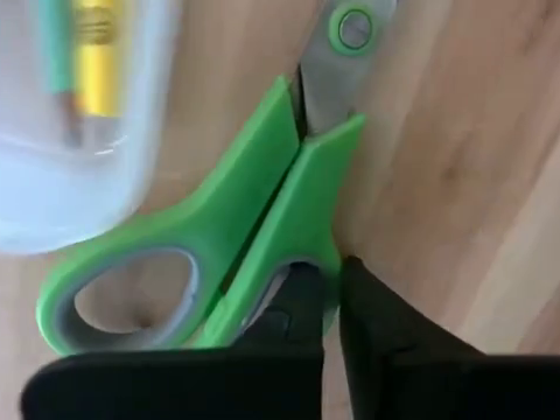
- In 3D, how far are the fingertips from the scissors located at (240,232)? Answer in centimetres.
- 3.9 cm
